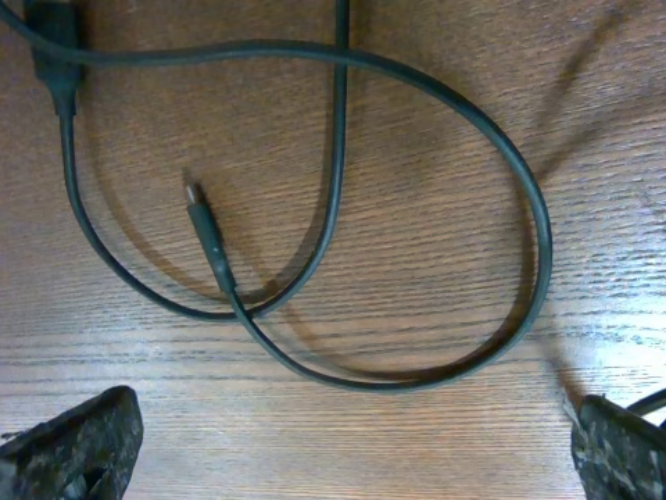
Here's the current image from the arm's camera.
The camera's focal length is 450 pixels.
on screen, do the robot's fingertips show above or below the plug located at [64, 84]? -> The robot's fingertips appear below the plug located at [64, 84] in the photo.
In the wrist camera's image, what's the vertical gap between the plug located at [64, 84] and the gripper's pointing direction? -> Estimate: 59 mm up.
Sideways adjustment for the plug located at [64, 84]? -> Approximately 105 mm to the left.
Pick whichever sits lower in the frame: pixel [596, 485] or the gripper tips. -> In the frame, pixel [596, 485] appears lower than the gripper tips.
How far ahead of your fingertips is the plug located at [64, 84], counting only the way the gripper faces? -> 94 mm forward.
